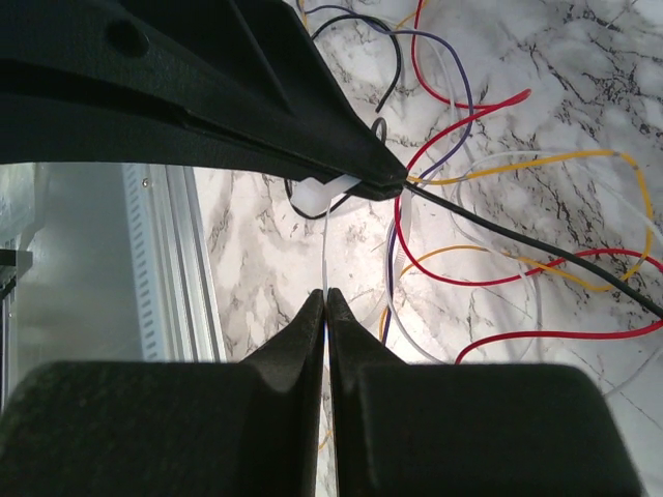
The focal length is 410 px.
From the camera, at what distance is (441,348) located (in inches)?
8.51

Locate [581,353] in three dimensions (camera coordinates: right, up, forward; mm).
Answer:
(109, -45, 178)

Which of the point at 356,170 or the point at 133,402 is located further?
the point at 356,170

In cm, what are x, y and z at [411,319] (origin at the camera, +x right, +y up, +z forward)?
(4.4, -3.9, 22.8)

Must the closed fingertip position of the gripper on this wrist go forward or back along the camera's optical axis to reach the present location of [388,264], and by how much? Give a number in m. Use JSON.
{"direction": "forward", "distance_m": 0.092}

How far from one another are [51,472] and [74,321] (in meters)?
0.561

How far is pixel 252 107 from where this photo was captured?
101 millimetres

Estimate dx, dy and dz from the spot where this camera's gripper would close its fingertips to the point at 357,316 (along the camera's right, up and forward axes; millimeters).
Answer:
(20, -22, 101)

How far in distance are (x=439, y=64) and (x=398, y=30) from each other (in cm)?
3.1

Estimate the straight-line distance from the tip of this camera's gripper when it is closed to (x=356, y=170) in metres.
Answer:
0.055

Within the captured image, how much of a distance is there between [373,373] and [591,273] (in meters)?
0.183

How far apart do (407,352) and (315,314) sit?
0.125 meters

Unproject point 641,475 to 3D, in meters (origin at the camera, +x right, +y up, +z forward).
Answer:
(0.123, -0.090, 0.161)

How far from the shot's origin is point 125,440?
0.098ft

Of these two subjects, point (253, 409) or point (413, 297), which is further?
point (413, 297)

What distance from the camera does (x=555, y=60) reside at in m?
0.198

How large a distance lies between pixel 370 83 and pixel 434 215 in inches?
4.03

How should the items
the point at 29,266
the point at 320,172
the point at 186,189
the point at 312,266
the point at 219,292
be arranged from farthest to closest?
the point at 29,266
the point at 186,189
the point at 219,292
the point at 312,266
the point at 320,172

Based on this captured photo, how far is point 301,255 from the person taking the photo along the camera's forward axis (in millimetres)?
283

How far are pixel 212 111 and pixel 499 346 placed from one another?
171 millimetres

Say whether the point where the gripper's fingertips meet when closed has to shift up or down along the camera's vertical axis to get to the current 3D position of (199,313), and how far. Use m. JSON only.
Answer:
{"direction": "down", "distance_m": 0.035}

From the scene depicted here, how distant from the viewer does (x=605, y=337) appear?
173 millimetres

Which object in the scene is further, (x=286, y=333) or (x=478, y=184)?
(x=478, y=184)

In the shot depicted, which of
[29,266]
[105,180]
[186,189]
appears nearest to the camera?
[186,189]

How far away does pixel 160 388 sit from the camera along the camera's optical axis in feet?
0.106

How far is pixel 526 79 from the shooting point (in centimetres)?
20.5

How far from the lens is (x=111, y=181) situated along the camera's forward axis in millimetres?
477
